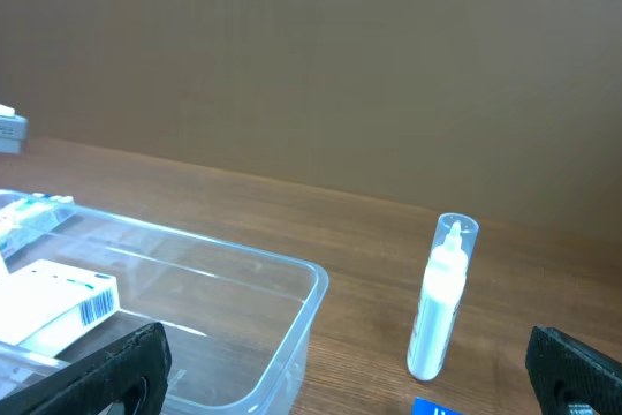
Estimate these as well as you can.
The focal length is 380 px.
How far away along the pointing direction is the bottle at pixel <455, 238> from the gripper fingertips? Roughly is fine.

about 17cm

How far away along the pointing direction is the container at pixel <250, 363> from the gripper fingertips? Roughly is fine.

about 15cm

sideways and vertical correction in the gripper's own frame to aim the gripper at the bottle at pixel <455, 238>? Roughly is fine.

right 7cm / down 6cm

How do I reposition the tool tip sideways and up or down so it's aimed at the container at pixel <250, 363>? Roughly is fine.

left 9cm / down 17cm

